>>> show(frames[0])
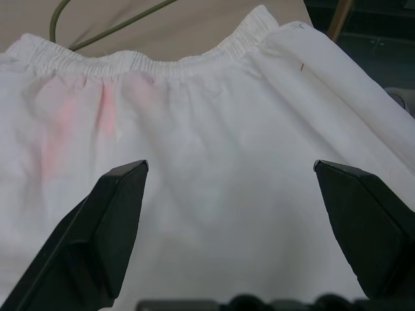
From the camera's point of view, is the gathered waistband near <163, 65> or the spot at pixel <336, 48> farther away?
gathered waistband near <163, 65>
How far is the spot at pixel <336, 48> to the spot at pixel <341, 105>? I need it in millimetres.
47
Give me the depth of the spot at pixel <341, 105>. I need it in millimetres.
193
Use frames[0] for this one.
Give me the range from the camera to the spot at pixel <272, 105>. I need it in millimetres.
211
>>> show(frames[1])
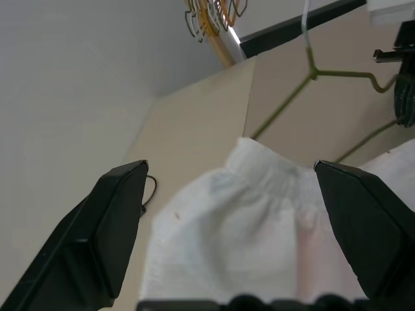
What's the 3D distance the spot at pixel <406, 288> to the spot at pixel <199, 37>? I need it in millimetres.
685
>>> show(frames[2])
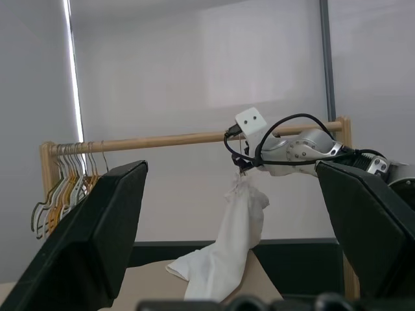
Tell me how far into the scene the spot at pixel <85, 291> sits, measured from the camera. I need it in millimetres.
65
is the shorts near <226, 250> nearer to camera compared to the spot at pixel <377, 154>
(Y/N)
N
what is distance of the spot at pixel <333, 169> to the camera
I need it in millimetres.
94
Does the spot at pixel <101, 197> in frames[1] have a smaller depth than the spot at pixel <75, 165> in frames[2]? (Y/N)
Y
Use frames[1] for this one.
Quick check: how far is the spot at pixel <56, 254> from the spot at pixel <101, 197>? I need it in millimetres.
17
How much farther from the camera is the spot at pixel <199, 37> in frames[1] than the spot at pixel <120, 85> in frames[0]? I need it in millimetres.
421
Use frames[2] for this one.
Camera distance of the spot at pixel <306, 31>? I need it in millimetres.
963
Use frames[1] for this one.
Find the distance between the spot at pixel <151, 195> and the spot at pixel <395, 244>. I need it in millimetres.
541
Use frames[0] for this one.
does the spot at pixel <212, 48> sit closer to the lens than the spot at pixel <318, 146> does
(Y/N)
N
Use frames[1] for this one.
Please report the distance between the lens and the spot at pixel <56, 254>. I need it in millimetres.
57
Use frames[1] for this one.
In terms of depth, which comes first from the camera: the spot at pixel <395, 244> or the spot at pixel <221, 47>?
spot at pixel <395, 244>
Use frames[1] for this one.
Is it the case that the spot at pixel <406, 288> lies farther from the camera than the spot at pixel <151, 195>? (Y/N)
N
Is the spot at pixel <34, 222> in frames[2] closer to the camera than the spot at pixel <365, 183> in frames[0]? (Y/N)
N
